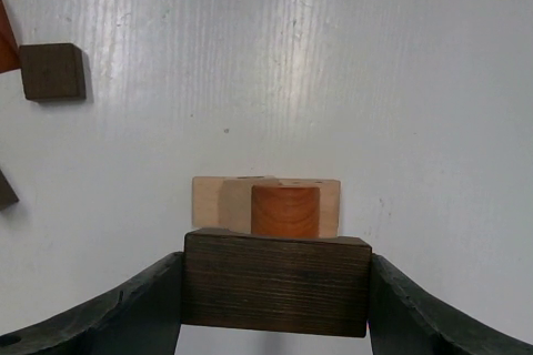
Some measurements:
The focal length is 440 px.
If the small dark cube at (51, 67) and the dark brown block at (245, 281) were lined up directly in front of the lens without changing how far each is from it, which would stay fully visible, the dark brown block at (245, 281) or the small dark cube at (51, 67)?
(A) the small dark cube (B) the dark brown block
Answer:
B
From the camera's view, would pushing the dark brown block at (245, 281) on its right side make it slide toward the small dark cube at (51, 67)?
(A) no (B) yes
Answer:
B
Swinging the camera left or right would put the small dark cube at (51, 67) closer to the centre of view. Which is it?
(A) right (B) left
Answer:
B
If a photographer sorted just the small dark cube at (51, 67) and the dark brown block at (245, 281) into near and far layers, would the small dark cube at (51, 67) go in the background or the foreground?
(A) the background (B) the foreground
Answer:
A
